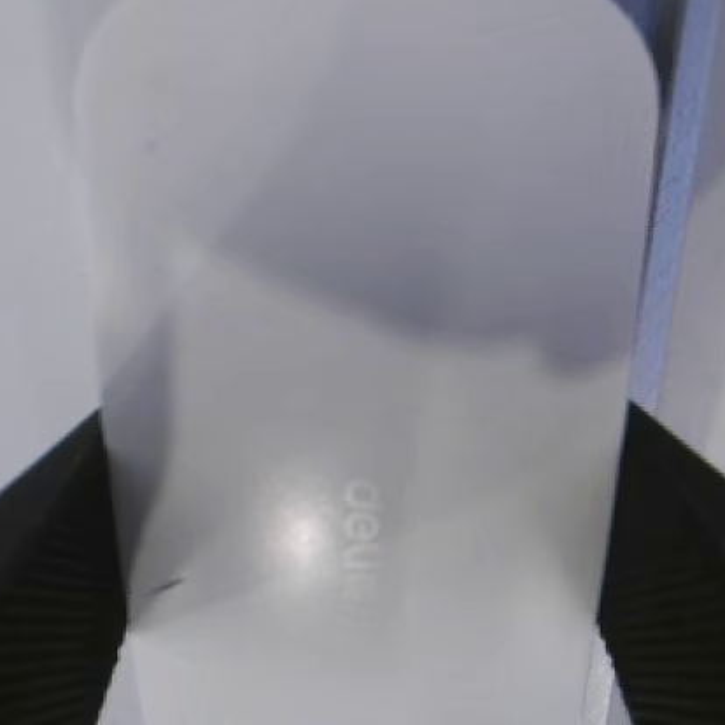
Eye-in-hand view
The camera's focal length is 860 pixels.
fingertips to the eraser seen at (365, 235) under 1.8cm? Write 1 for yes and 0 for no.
0
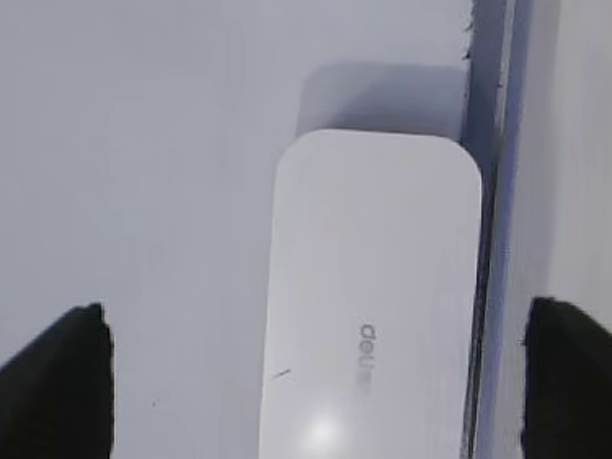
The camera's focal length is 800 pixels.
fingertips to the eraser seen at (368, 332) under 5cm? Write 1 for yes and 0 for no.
0
